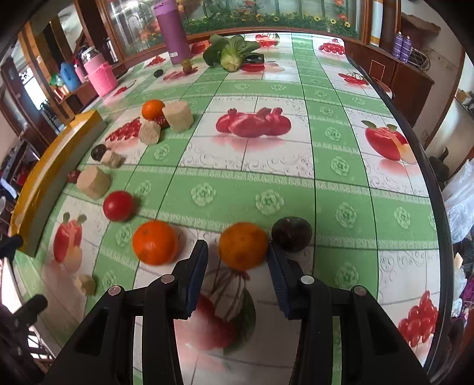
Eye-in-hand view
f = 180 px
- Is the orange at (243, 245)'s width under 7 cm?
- yes
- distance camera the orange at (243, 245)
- 103 mm
